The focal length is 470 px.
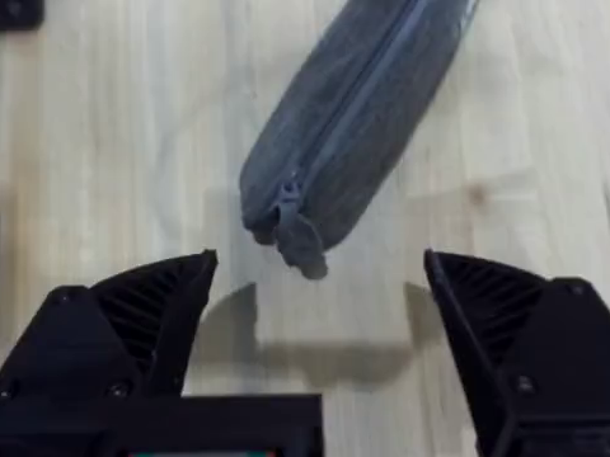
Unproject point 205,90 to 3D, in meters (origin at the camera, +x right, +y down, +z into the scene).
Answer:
(-0.070, -0.097, 0.326)

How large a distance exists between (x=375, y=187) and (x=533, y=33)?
162 millimetres

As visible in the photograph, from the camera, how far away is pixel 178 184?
1.043 feet

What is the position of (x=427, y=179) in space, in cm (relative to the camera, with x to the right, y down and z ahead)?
(8.2, -3.3, 30.8)

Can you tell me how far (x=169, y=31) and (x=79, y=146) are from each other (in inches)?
4.09

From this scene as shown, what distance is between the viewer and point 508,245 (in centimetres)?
29.9

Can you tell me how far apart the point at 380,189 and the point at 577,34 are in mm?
177

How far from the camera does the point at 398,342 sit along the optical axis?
29.4 cm

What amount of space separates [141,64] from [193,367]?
0.699 ft

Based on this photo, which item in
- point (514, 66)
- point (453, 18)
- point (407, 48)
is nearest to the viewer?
point (407, 48)

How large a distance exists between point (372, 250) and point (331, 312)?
0.160ft

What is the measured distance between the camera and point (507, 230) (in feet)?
0.985

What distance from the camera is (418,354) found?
29.2 centimetres

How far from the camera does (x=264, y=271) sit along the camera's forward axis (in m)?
0.306

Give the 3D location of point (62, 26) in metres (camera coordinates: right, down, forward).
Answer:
(-0.175, -0.147, 0.338)

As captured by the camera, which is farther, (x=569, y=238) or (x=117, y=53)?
(x=117, y=53)

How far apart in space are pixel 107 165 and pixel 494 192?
0.263m

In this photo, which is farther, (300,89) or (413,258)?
(413,258)

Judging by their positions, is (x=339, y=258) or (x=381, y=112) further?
(x=339, y=258)

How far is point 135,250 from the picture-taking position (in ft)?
1.027

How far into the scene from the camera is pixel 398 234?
0.304 meters

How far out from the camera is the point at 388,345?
29.4 cm

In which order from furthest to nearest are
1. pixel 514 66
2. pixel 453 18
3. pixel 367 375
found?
1. pixel 514 66
2. pixel 367 375
3. pixel 453 18
